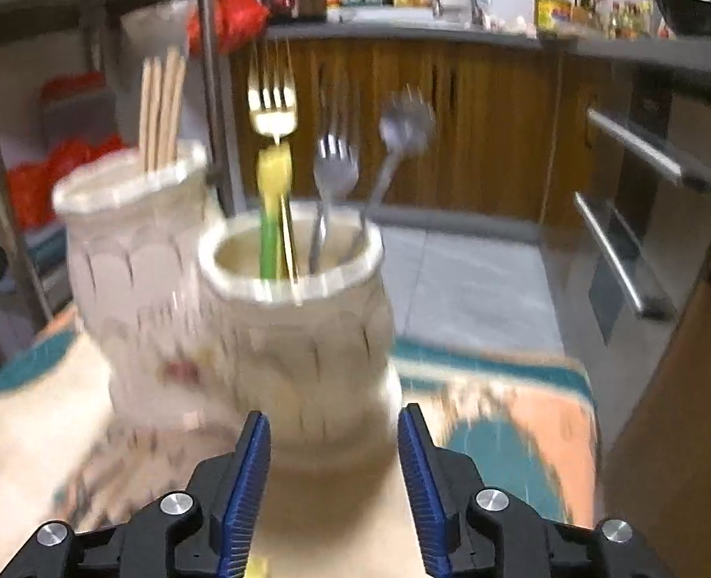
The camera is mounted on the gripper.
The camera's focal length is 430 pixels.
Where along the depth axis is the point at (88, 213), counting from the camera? 15.3 cm
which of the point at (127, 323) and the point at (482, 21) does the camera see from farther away the point at (482, 21)
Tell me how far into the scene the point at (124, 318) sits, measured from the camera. 17.5 cm
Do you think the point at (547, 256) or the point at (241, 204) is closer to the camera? the point at (547, 256)
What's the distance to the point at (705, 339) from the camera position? 39.4 cm
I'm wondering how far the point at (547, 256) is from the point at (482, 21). 103.6 cm
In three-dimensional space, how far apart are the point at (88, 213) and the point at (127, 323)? 5.4 cm
